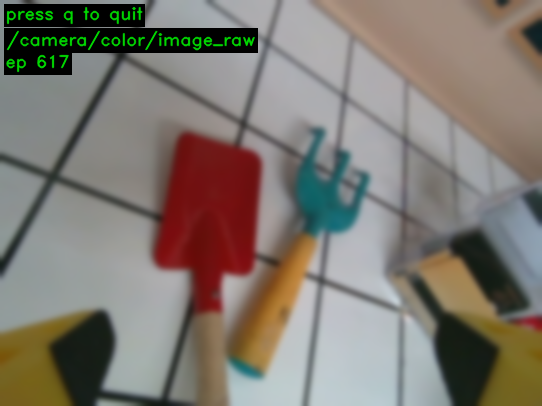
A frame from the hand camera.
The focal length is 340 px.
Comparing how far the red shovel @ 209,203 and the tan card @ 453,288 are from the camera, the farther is the tan card.
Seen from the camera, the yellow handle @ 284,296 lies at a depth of 218 mm.
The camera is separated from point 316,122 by 320 mm.
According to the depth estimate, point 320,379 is 244 mm from the camera.
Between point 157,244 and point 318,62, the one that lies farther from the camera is point 318,62.
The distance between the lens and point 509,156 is 564 mm.
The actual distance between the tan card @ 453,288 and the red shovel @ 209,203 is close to 226 mm.
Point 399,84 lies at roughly 428 mm from the camera.
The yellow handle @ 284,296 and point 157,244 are 87 mm apart.
